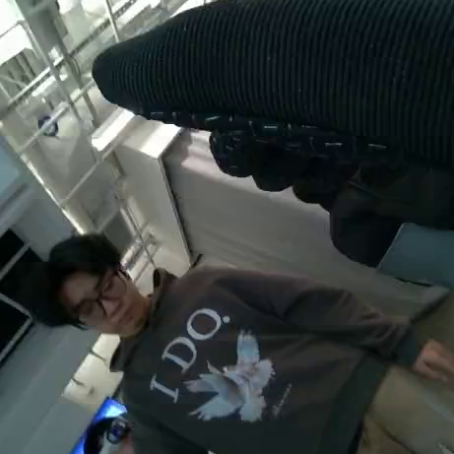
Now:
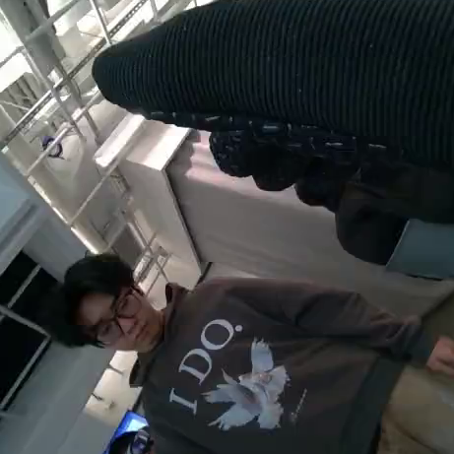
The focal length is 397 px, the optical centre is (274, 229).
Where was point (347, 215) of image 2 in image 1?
[341, 214]
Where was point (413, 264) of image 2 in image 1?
[404, 268]
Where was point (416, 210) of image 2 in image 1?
[411, 214]
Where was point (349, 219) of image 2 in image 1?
[343, 218]
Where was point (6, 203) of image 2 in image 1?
out of view
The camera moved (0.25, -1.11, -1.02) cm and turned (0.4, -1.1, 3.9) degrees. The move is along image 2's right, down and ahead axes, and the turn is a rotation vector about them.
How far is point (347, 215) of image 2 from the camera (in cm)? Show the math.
Match in image 1: (341, 214)
Lens distortion: small
Corrected for the turn = (341, 214) rotated by (-0.4, 1.1, -3.9) degrees = (348, 212)
Disparity in y = 212 - 215 = -3 px, too small to triangulate
Depth ~ 148.3 cm
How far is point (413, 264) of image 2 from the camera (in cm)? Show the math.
Match in image 1: (404, 268)
Lens distortion: small
Corrected for the turn = (404, 268) rotated by (-0.4, 1.1, -3.9) degrees = (415, 262)
Disparity in x = 415 - 413 = 2 px, too small to triangulate
Depth ~ 141.4 cm
